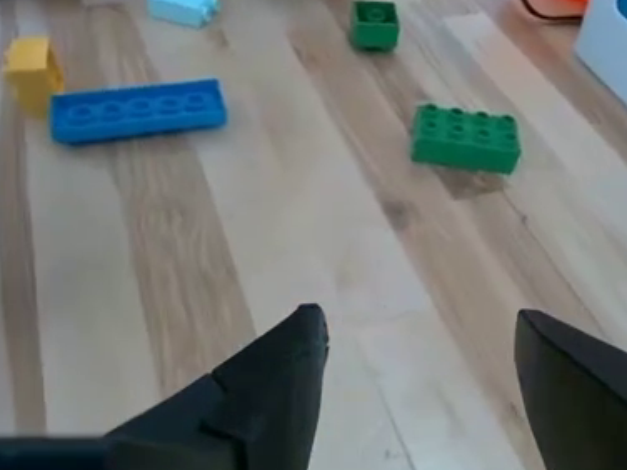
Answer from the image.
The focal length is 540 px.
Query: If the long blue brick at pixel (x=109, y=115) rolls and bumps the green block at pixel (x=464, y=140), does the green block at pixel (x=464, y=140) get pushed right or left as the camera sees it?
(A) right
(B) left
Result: (A)
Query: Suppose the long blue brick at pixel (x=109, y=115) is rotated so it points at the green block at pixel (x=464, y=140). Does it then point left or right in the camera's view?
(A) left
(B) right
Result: (B)
